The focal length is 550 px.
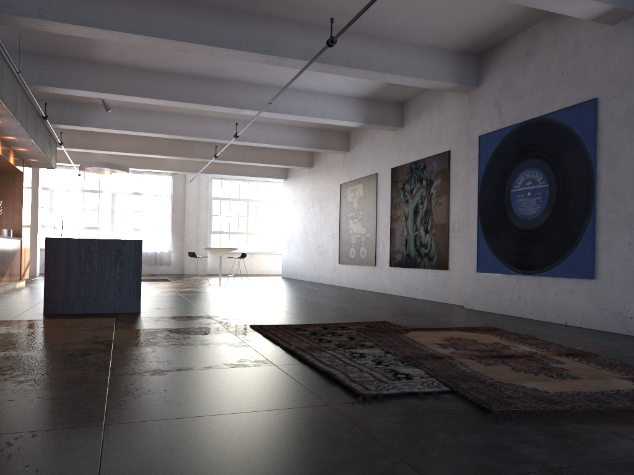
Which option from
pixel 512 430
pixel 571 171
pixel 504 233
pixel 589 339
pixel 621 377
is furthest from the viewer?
pixel 504 233

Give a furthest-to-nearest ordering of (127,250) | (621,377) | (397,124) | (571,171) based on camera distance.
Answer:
(397,124) → (127,250) → (571,171) → (621,377)

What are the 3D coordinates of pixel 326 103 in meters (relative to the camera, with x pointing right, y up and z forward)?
(-0.27, 2.85, 10.70)

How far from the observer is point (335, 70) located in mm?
7877

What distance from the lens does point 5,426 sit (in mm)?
2475

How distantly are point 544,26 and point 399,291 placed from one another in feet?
18.9

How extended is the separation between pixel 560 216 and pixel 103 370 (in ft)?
18.2

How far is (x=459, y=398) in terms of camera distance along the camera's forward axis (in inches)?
123

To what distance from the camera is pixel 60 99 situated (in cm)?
1151

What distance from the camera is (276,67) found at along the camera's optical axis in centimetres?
929

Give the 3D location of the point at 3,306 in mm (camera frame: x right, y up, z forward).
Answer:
(-4730, -801, 7698)

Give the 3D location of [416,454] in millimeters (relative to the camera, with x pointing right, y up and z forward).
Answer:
(311, -830, 2220)

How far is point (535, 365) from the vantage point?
3.96 meters

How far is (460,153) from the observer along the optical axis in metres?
9.35

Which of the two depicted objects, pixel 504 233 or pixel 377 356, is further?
pixel 504 233

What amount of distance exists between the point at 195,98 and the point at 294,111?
6.04 feet

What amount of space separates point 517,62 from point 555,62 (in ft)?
2.46

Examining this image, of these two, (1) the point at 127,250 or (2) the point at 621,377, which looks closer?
(2) the point at 621,377

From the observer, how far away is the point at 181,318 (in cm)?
664

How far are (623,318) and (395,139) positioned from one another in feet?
22.0

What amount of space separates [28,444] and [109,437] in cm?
31

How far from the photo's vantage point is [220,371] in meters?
3.72
